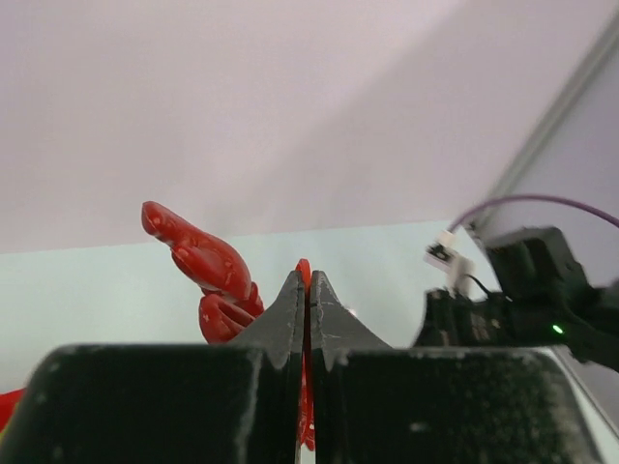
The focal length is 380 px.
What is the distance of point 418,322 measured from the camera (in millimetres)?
767

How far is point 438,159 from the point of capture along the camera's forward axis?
0.836m

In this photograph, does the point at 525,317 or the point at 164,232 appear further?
the point at 525,317

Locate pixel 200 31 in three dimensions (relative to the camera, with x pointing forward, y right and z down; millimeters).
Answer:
(499, -150, -266)

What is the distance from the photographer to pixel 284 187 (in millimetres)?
757

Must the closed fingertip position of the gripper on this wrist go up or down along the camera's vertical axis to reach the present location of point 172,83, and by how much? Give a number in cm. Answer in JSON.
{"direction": "up", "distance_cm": 23.0}

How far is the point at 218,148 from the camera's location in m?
0.643

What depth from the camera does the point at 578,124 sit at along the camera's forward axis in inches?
29.84

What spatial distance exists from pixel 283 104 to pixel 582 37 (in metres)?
0.570

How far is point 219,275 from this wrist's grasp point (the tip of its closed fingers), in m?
0.044

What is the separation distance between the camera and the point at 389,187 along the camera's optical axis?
855mm

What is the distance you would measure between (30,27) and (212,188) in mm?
339

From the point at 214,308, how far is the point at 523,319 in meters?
0.325

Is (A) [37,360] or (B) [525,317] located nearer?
(B) [525,317]

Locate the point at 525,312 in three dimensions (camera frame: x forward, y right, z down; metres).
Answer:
(0.363, 0.208, 0.080)

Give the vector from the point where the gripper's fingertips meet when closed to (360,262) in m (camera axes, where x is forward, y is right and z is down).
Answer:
(0.700, 0.109, 0.053)

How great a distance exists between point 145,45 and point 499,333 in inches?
21.69

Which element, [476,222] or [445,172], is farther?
[476,222]

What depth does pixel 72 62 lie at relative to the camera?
0.481 m

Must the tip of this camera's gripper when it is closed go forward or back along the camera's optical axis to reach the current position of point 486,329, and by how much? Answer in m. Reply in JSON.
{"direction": "forward", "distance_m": 0.241}

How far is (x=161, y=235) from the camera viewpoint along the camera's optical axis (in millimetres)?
162

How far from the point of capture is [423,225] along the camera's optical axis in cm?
98.3

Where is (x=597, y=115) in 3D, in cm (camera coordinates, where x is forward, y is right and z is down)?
(72.3, 55.3, -22.3)

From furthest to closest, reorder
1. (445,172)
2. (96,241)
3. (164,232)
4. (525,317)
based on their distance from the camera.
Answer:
(445,172) → (96,241) → (525,317) → (164,232)

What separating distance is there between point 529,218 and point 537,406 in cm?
99.8

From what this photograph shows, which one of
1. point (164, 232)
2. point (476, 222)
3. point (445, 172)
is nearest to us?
point (164, 232)

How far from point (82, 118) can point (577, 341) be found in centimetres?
65.6
